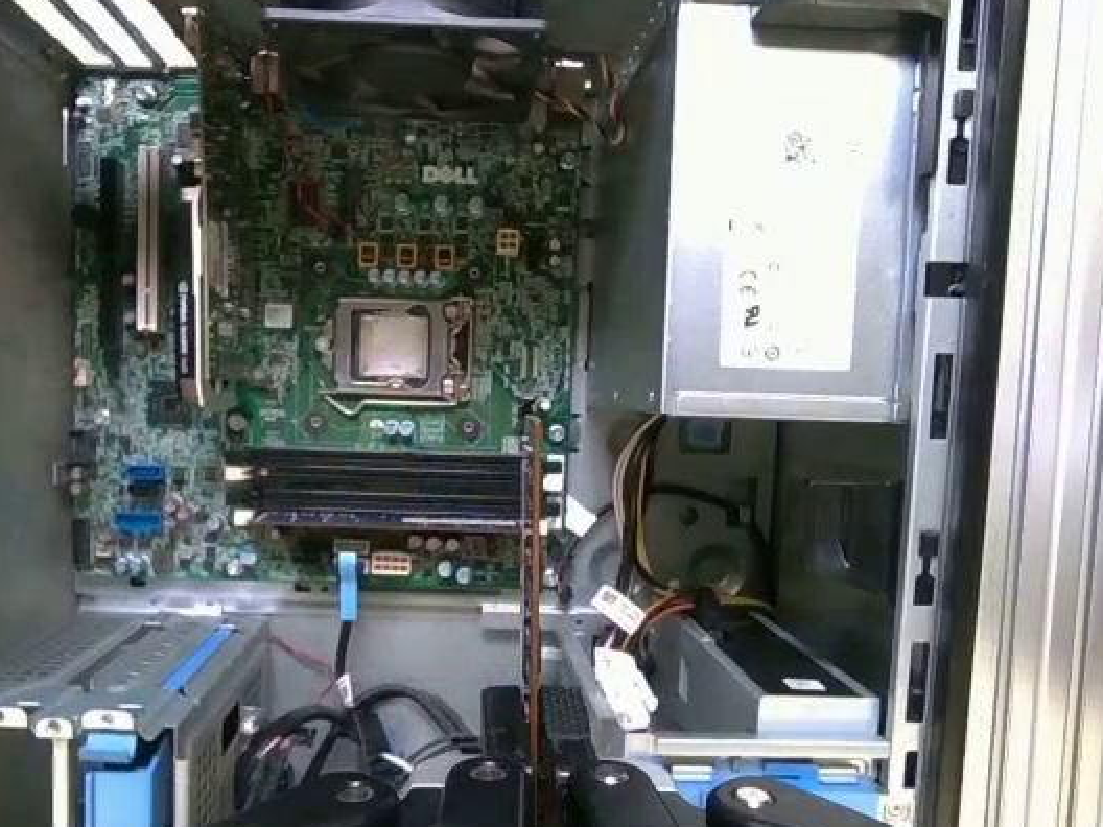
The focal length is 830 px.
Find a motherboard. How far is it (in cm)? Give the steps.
Pixel: (329, 303)
Opposite edges: (75, 311), (574, 328)
Size in the image = sqrt((574 - 75)^2 + (328 - 311)^2) = 499 px
Actual size: about 24.4 cm
Depth = focal length * actual size / size in the image = 830 * 24.4 / 499 = 40.6 cm
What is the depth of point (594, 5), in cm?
28.5
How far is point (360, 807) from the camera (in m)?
0.106
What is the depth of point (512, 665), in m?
0.435
